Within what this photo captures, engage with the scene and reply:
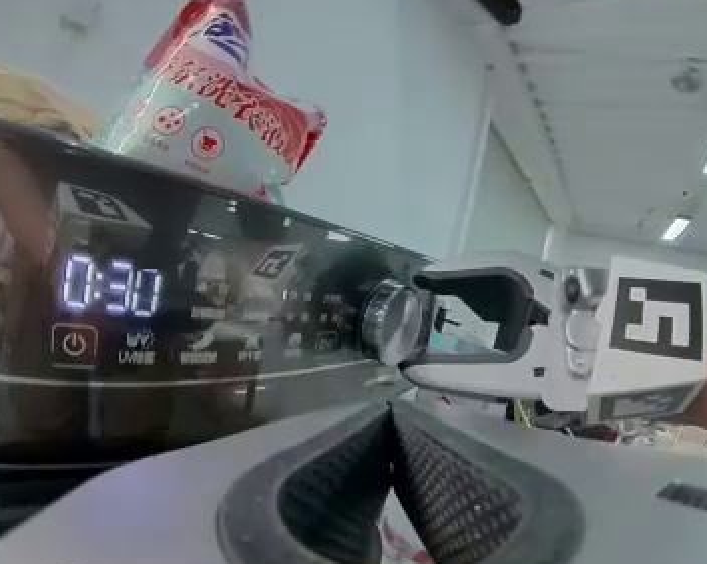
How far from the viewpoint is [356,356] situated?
0.222m

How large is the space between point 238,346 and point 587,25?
2.462 metres

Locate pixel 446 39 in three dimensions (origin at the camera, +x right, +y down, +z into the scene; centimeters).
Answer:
(51.2, -141.0, 138.2)

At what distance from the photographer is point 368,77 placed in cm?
110.4

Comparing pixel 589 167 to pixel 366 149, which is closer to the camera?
pixel 366 149

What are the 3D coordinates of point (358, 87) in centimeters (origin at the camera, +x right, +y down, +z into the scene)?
(0.6, -78.9, 108.8)

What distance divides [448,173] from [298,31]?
1.162 meters

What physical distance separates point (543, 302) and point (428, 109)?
1564 mm

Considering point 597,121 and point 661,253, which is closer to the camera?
point 597,121

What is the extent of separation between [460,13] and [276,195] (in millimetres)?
2054

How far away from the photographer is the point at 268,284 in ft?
0.530

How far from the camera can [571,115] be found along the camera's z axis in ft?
7.078

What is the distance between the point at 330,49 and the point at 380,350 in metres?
1.177

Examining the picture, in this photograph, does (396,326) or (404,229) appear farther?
(404,229)

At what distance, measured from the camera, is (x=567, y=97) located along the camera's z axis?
1952 mm

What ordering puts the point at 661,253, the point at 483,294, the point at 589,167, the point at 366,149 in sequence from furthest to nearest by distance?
the point at 661,253 > the point at 589,167 > the point at 366,149 > the point at 483,294

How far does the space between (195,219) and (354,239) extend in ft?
0.342

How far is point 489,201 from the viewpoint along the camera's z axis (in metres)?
2.483

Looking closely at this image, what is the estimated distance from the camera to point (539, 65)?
5.700ft

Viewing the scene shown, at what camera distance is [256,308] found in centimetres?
15.8

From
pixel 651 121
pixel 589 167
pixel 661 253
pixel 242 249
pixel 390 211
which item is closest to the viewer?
pixel 242 249

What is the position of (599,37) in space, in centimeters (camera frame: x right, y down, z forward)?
(156.9, -159.5, 121.5)

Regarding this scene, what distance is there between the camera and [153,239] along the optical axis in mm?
118
